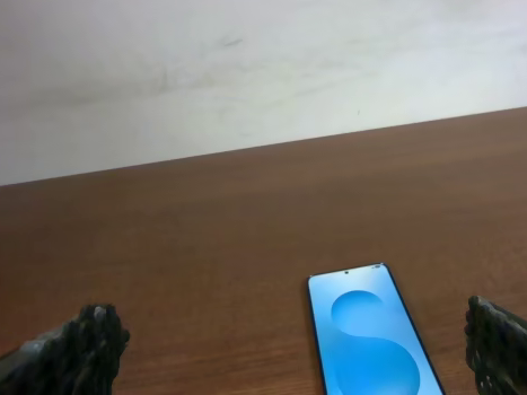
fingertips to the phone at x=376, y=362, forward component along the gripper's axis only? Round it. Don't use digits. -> ten centimetres
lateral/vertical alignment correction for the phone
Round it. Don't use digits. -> right: six centimetres, down: fourteen centimetres
